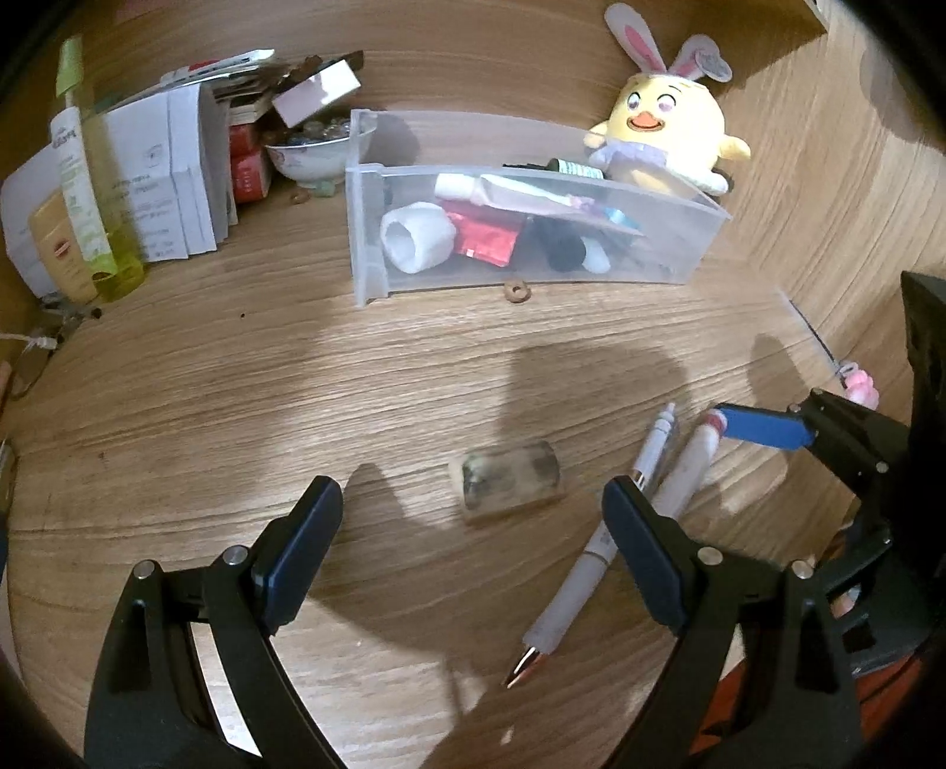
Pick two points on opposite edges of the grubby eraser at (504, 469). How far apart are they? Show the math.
True span ~ 2.5 cm
Opposite edges: (498, 446), (515, 512)
Apparent span = sqrt((515 - 498)**2 + (512 - 446)**2) = 68 px
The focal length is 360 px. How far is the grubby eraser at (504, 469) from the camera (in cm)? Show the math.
Depth = focal length * true span / apparent span = 360 * 2.5 / 68 = 13.2 cm
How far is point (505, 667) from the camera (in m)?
0.093
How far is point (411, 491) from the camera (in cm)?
12.9
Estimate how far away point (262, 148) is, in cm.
22.2
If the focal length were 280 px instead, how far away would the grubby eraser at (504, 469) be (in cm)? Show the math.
Depth = focal length * true span / apparent span = 280 * 2.5 / 68 = 10.3 cm
